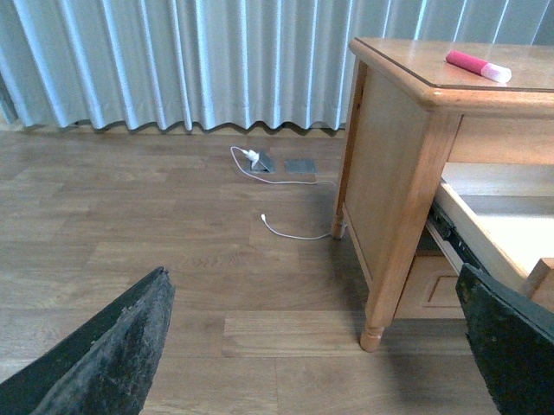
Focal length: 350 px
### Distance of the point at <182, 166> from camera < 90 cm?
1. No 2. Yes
1

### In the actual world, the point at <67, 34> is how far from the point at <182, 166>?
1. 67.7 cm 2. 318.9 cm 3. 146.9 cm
1

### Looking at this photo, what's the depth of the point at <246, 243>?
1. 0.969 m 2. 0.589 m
1

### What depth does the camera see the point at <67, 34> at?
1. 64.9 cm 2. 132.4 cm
2

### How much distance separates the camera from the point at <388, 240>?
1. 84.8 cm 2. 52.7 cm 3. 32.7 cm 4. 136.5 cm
2

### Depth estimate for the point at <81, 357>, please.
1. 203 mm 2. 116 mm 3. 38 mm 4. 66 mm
4

